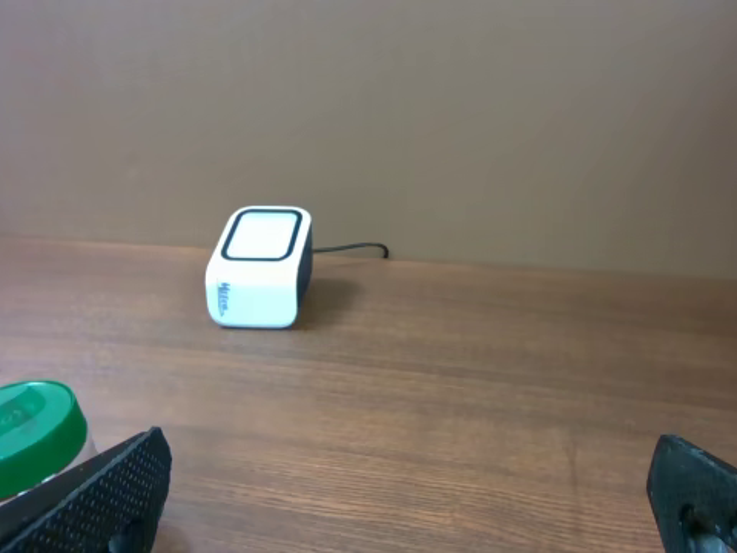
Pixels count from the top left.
How far must I translate sideways so my jaws align with the green lid (centimeters)? Return JSON. Use signs: + is right.
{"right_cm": -19.7}
Robot, how far are your fingertips from the boxy white scanner (centimeters)? Return JSON.
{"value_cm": 41.2}
What is the depth gap between the gripper fingertips and the green lid, along the approach direction only (centimeters)? Return JSON.
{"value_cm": 11.4}
